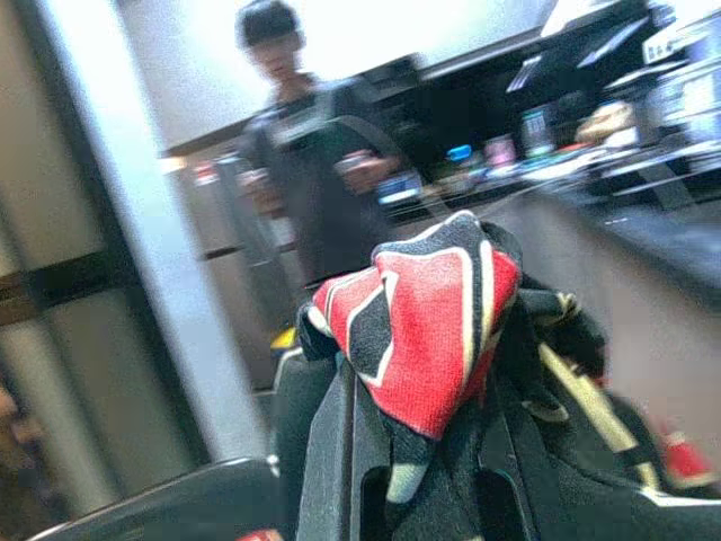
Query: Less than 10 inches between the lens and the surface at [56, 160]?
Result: no
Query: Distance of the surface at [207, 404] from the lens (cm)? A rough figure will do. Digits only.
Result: 104
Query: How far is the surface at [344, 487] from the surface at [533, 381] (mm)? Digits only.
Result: 58
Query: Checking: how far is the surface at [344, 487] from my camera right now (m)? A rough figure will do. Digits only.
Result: 0.07
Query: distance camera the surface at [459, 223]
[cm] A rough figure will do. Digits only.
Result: 8
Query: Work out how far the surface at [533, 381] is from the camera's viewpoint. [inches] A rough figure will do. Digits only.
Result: 4
